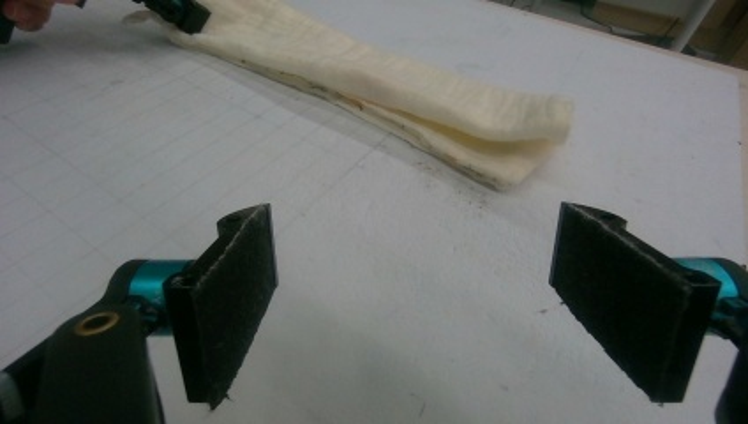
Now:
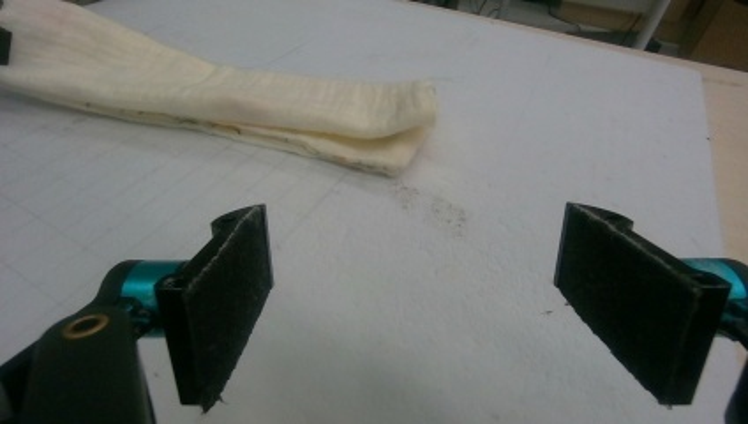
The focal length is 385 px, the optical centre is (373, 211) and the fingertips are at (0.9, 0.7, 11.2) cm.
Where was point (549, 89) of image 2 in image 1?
[579, 83]
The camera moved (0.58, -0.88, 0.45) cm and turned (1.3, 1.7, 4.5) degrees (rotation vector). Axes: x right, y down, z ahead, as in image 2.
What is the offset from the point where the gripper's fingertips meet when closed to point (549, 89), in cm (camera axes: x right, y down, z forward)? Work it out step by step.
Match in image 1: (579, 83)
Lens distortion: small
With the camera's turn undone = (579, 83) rotated by (-1.3, -1.7, -4.5) degrees = (553, 80)
Shift in y = 80 - 89 = -9 px, too small to triangulate
Estimated depth ≈ 31.1 cm
Right of the camera = (x - centre x) · depth / focal length = (549 - 373) · 31.1 / 385 = 14.2 cm
Down from the camera = (y - centre y) · depth / focal length = (89 - 211) · 31.1 / 385 = -9.9 cm
From the fingertips = (right, down, depth) - fingertips = (14.2, -9.9, 31.1) - (0.9, 0.7, 11.2) = (13.3, -10.6, 19.9) cm
If I closed now, would that point be between the fingertips? no
